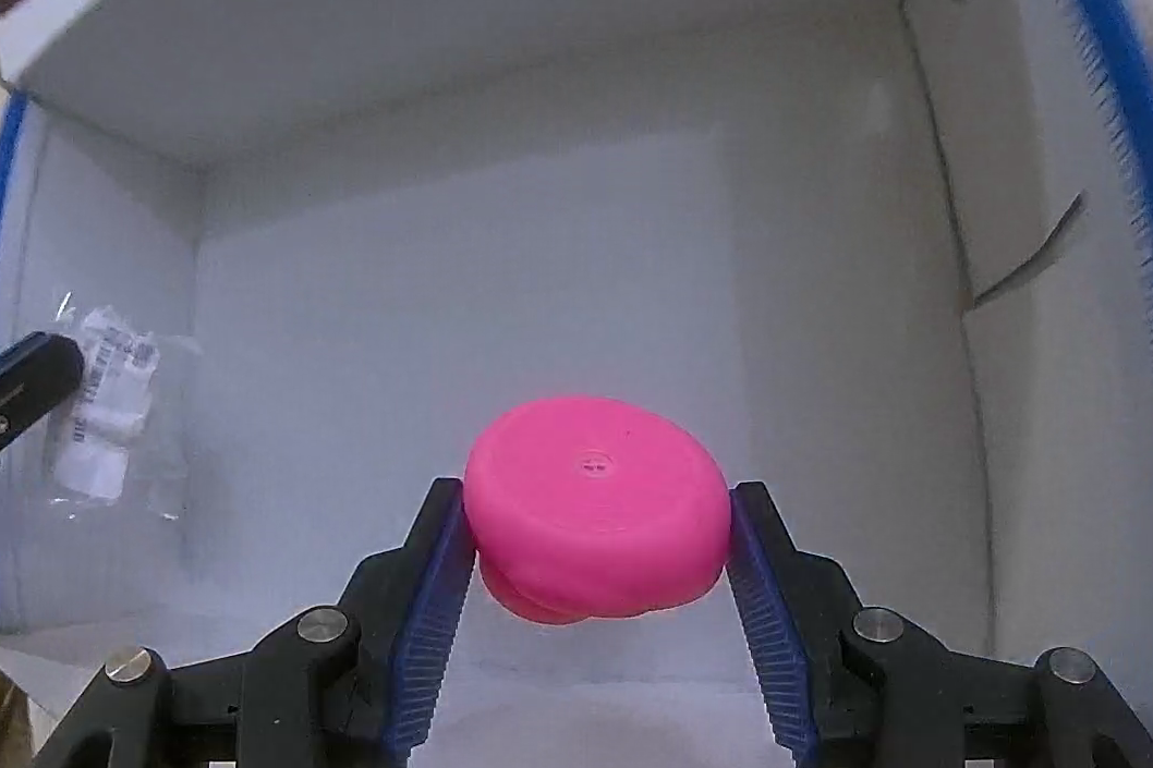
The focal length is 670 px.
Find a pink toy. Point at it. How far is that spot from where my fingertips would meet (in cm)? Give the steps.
Where the fingertips would meet: pixel (608, 515), depth ≈ 12.9 cm
Pink toy: pixel (597, 511), depth ≈ 10.1 cm
Forward = object depth − fingertip depth = 10.1 − 12.9 = -2.8 cm
Right of the fingertips ≈ -0.2 cm
Down from the fingertips ≈ -0.9 cm
Total distance = √(forward² + right² + down²) = √((-2.8)² + (-0.2)² + (-0.9)²) = 2.9 cm
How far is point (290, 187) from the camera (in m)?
0.269
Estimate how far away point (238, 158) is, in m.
0.284
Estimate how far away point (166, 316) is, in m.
0.266
